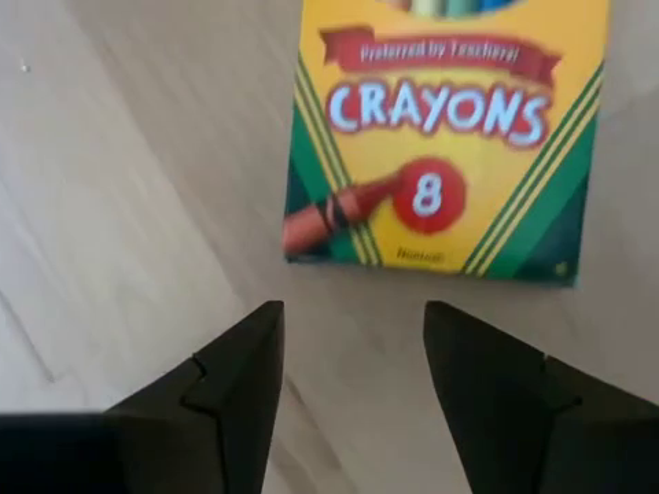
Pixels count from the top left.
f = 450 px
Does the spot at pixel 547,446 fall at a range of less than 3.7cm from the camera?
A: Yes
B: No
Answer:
B: No
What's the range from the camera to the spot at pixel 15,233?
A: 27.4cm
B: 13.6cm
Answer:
B: 13.6cm
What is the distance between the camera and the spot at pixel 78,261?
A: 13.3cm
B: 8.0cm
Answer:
A: 13.3cm
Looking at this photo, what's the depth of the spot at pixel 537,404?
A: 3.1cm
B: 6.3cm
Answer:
B: 6.3cm
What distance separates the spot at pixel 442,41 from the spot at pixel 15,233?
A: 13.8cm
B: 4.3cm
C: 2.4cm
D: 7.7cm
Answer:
A: 13.8cm
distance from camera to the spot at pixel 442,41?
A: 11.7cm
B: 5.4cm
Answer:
A: 11.7cm
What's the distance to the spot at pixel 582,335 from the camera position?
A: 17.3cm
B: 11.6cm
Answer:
B: 11.6cm
